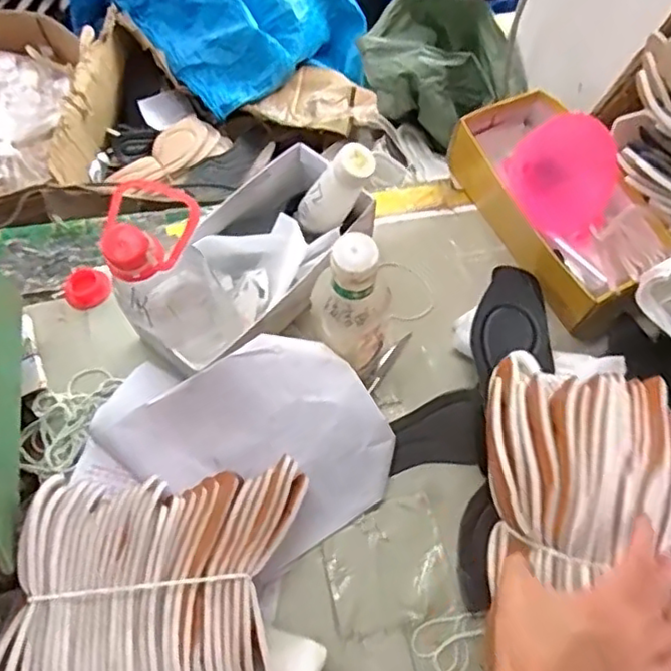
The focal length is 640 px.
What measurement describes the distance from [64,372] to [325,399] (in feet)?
0.99

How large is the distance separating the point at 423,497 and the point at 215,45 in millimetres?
999

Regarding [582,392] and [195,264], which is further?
[195,264]

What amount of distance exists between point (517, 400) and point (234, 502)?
0.27 meters

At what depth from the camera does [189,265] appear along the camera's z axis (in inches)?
25.32

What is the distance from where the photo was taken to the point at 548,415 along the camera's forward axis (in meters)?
0.49

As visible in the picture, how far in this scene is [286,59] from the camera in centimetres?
130.5

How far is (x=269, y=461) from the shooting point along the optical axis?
63.5 cm

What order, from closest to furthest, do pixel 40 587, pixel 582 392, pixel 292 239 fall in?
1. pixel 582 392
2. pixel 40 587
3. pixel 292 239

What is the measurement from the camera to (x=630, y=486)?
1.520ft

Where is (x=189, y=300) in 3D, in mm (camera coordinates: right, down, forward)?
(-156, -38, 682)

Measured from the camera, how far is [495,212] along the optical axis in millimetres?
799

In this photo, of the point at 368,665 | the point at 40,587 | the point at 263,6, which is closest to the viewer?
the point at 40,587

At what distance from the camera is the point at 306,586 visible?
2.081 ft

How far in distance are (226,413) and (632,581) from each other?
0.37 meters

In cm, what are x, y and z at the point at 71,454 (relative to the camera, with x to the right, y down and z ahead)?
(-26.8, 12.0, 65.7)

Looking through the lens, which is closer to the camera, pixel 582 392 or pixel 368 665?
pixel 582 392

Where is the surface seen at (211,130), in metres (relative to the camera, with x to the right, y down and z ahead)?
(-0.253, -0.416, 1.284)

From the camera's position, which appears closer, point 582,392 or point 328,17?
point 582,392

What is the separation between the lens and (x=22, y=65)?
127.8 centimetres

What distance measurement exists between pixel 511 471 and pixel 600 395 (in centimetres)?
9.0

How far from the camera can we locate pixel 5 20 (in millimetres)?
1296

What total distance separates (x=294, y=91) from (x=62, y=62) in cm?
51.2
